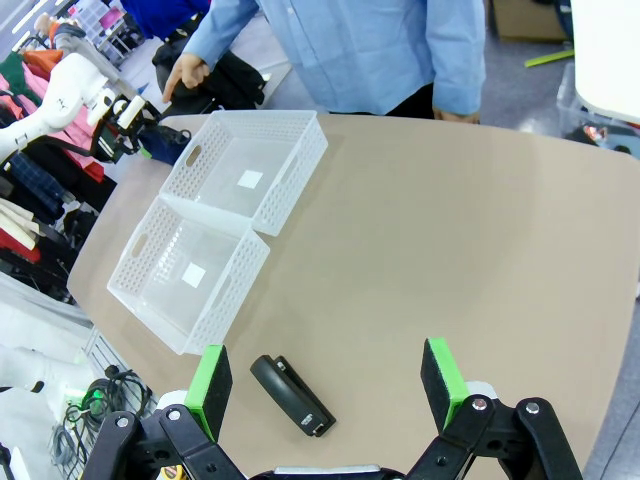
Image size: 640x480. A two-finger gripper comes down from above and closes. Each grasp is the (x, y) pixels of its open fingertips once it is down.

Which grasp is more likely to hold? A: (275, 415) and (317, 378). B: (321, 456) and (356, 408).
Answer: A

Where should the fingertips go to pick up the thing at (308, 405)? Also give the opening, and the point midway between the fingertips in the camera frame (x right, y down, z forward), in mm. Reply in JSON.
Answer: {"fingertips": [[278, 409], [306, 378]], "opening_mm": 55, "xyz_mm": [-35, 183, 424]}

